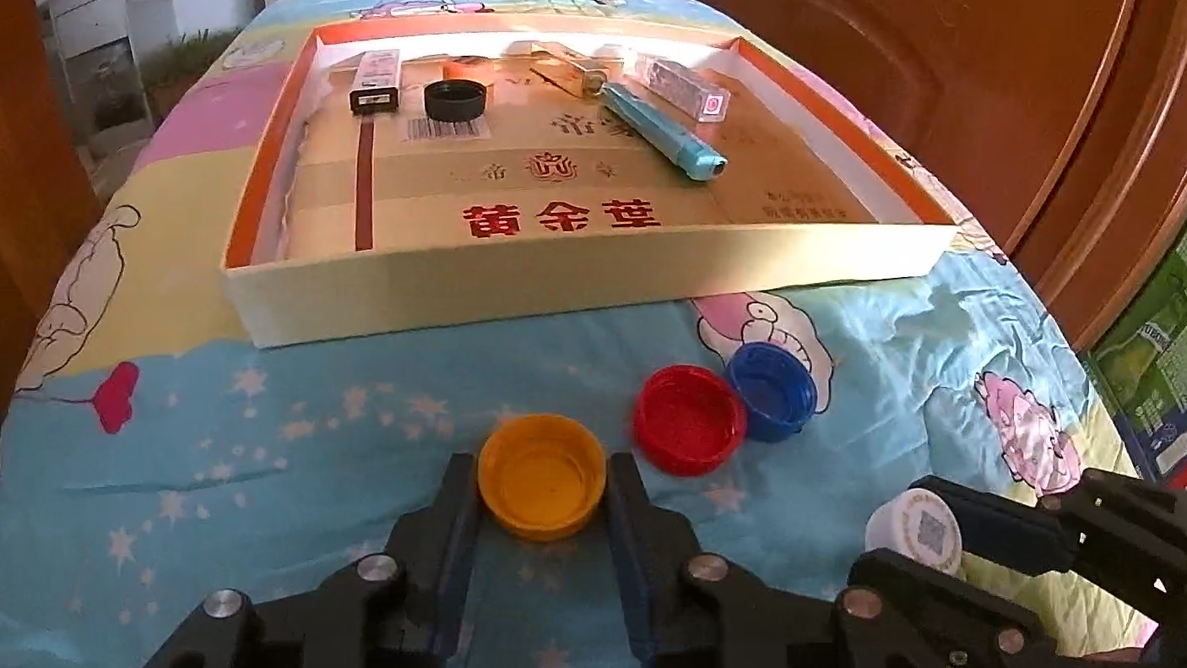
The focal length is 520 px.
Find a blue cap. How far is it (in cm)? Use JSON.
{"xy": [777, 391], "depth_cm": 14.7}
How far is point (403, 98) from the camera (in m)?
0.244
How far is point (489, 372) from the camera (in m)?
0.149
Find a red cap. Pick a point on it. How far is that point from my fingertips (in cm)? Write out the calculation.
Where the fingertips would meet: pixel (544, 470), depth ≈ 13.1 cm
Red cap: pixel (687, 414), depth ≈ 14.0 cm
Forward = object depth - fingertip depth = 14.0 - 13.1 = 0.9 cm
Right of the fingertips ≈ 4.0 cm
Down from the fingertips ≈ -1.3 cm
Total distance = √(forward² + right² + down²) = √(0.9² + 4.0² + (-1.3)²) = 4.3 cm
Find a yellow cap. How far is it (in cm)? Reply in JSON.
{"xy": [542, 467], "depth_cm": 12.2}
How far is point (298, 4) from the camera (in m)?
0.420
